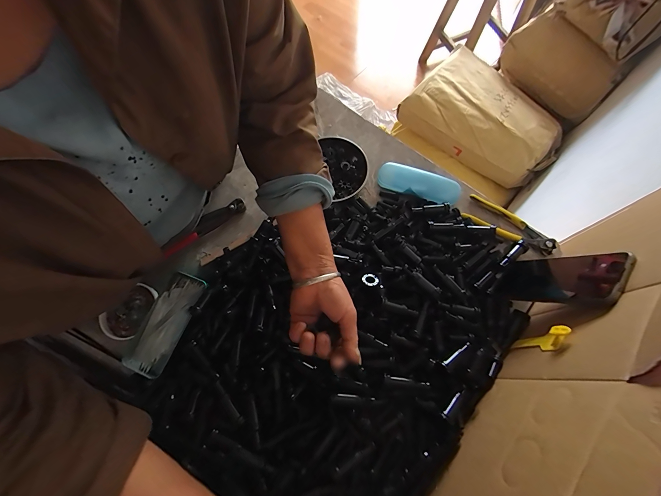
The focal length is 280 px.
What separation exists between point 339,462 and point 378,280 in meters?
0.246

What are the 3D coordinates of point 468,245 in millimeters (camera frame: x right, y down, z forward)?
(238, -5, 490)

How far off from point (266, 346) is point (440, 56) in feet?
6.868

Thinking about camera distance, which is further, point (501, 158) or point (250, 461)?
point (501, 158)

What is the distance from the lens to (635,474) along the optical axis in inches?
7.19

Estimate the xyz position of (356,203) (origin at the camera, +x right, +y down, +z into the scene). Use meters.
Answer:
(0.048, -0.082, 0.529)

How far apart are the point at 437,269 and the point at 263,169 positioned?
307 millimetres

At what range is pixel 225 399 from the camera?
15.85 inches

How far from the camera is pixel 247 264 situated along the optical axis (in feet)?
1.475

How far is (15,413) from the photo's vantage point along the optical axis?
0.624 feet

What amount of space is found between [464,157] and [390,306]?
1.099m

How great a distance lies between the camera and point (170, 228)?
0.349 m

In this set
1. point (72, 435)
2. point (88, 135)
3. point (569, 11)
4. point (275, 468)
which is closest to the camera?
point (88, 135)

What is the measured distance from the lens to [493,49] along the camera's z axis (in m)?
1.988

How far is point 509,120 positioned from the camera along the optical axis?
117.0 cm

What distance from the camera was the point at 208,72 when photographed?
20.7 cm

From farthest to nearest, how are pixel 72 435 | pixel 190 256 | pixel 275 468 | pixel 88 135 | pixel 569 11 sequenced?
1. pixel 569 11
2. pixel 190 256
3. pixel 275 468
4. pixel 72 435
5. pixel 88 135

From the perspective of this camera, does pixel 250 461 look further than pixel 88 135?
Yes

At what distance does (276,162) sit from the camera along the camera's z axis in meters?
0.321

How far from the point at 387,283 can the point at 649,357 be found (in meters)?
0.273

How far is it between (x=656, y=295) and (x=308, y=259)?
368mm

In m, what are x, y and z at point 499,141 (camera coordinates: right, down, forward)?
(0.691, -0.435, 1.165)

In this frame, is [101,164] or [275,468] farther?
[275,468]
